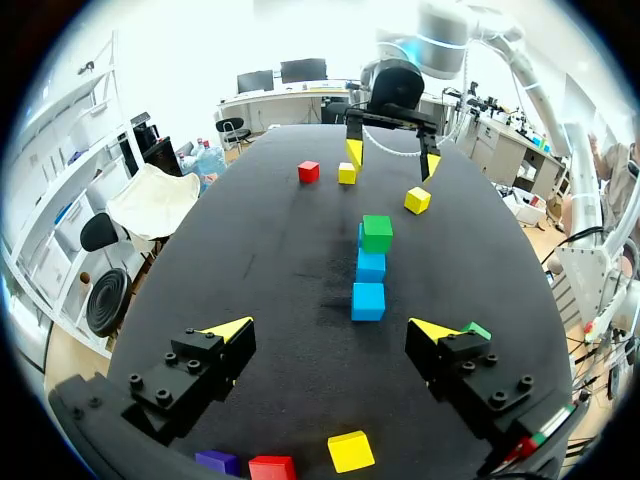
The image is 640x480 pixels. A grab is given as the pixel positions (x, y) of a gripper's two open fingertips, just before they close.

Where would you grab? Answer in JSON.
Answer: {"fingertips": [[340, 307], [389, 306]]}

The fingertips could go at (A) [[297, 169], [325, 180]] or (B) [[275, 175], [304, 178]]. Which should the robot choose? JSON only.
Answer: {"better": "A", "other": "finger_hits_object"}

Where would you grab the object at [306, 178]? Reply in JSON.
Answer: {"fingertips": [[293, 177], [324, 174]]}

